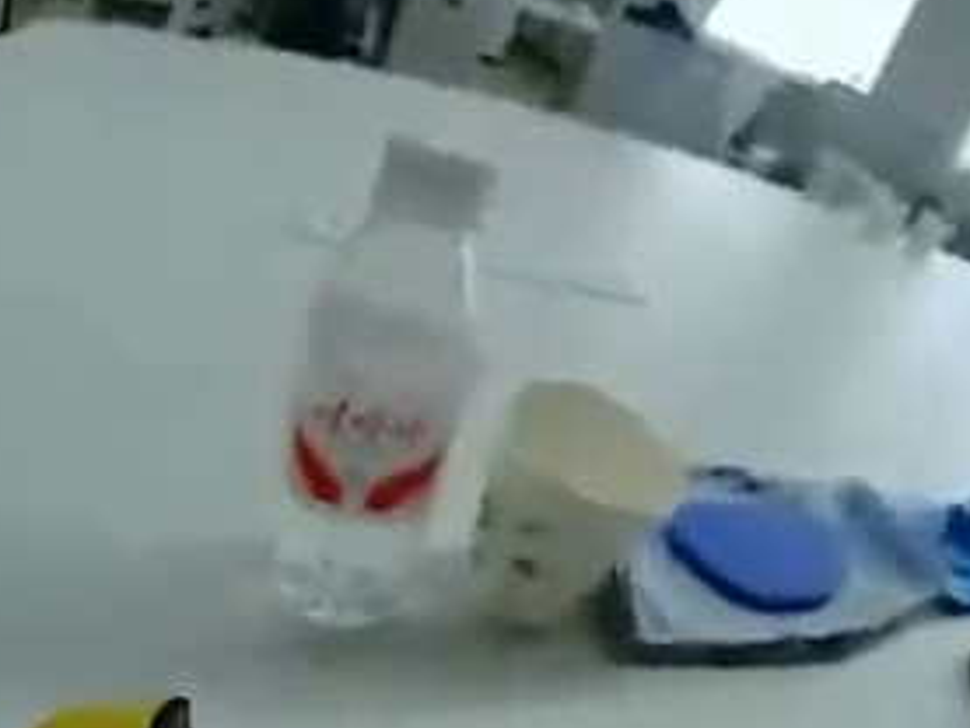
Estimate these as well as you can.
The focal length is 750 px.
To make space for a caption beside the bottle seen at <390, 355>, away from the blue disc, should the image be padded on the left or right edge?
left

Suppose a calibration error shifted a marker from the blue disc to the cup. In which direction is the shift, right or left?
left

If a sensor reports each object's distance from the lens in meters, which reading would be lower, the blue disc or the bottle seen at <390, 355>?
the bottle

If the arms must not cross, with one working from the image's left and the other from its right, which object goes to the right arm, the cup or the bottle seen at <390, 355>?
the cup

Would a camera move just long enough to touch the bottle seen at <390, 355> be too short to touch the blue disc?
yes

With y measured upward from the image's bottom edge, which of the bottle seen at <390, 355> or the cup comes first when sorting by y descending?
the bottle

